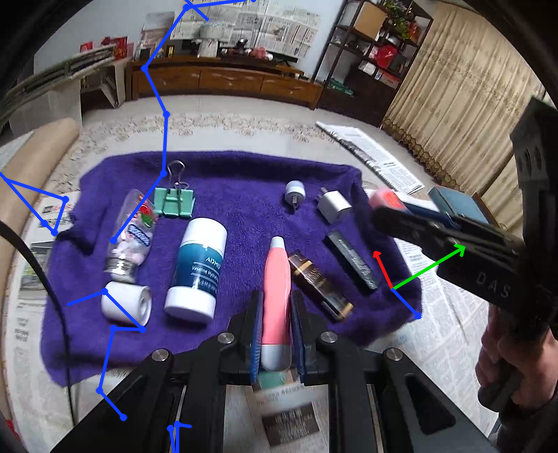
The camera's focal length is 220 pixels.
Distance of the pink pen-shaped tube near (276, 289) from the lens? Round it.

Estimated at 12 cm.

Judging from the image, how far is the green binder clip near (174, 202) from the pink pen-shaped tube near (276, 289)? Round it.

Approximately 14 cm.

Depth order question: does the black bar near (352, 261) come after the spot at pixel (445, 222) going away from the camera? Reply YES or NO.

YES.

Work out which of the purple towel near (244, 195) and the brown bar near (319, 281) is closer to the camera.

The nearer one is the brown bar.

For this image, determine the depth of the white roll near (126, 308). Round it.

11 cm from the camera.

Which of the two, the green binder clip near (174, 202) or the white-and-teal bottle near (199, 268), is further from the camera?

That would be the green binder clip.

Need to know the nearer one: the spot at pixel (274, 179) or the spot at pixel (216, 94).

The closer one is the spot at pixel (274, 179).

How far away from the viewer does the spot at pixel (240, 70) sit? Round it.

I'd say 135 cm.

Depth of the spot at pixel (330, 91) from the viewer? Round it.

Looks like 175 cm.

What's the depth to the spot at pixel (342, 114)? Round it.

Depth: 202 cm.

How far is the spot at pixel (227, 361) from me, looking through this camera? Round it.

Approximately 7 cm.

